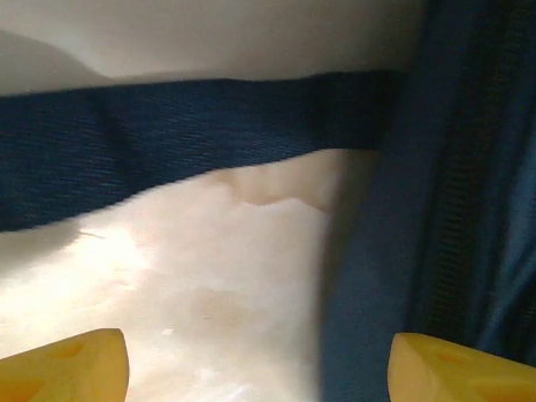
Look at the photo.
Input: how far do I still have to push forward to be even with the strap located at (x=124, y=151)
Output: It's 0.022 meters.
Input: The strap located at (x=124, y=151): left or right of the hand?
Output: Going by the photo, left.
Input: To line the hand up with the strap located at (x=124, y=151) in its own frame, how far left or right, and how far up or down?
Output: Move 0.029 meters to the left and 0.036 meters up.
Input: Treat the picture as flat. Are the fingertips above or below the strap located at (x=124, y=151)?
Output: The fingertips appear below the strap located at (x=124, y=151) in the picture.
